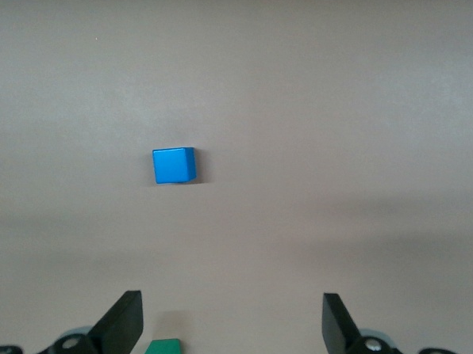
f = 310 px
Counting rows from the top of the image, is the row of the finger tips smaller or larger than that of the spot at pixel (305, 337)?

Smaller.

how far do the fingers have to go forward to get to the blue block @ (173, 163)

29.1 centimeters.

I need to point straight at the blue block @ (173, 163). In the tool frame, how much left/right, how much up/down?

10.6 centimeters left / 6.3 centimeters up.

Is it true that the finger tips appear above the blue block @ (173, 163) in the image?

No.

